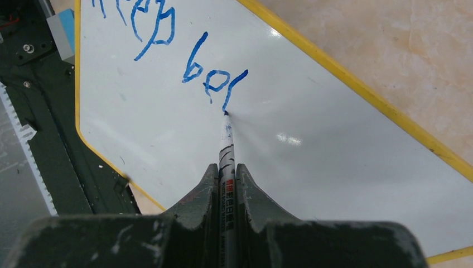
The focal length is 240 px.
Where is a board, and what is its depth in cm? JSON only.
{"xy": [181, 60], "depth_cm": 18.6}
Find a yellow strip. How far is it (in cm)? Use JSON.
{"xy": [458, 254], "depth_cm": 16.4}
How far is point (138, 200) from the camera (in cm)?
36.2
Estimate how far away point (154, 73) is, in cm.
20.5
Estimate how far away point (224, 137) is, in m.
0.164
